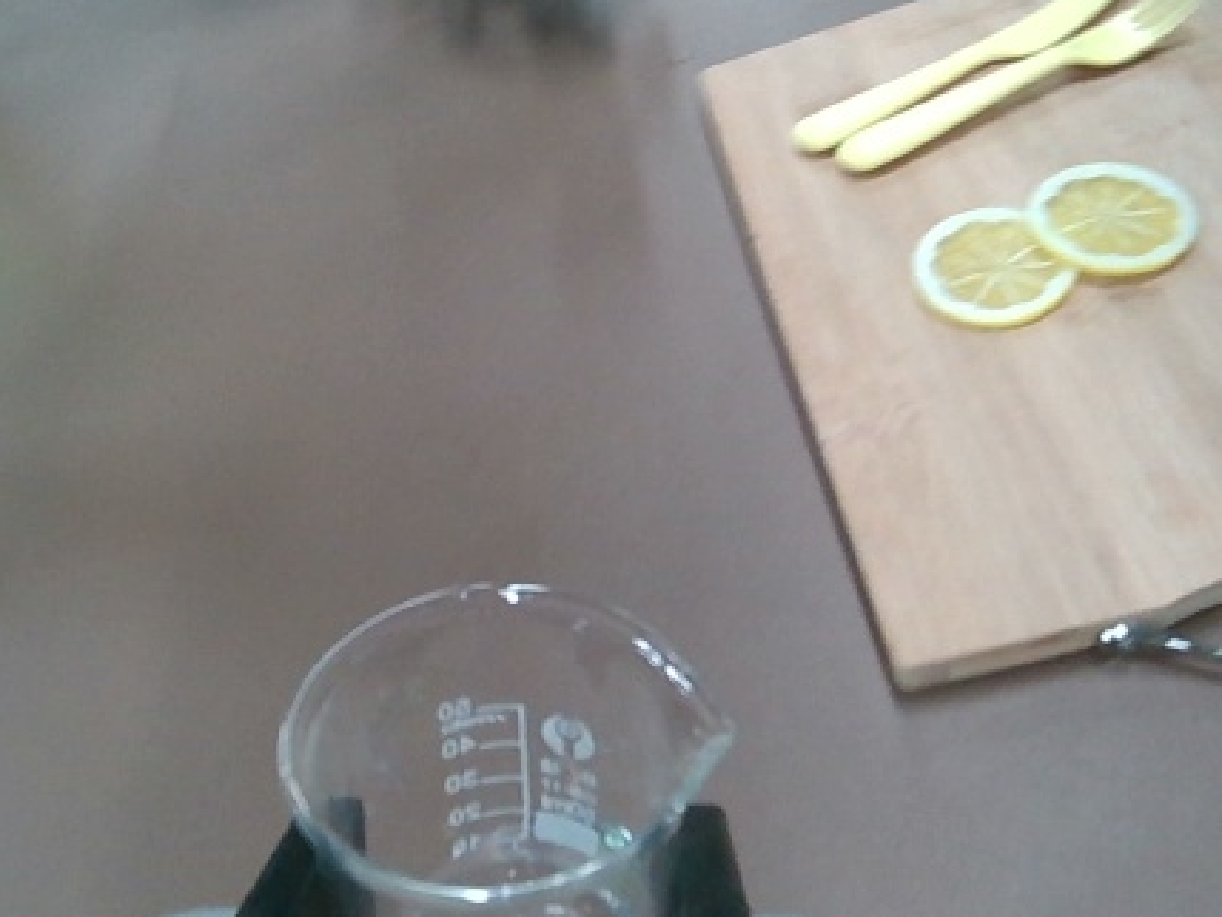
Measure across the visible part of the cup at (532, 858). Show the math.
True span ~ 4.5 cm
Edge pixels: (343, 914), (682, 814)
Span in the image = sqrt((682 - 343)**2 + (914 - 814)**2) = 353 px
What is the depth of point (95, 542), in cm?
48.1
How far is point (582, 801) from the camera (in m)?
0.18
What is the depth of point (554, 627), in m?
0.20
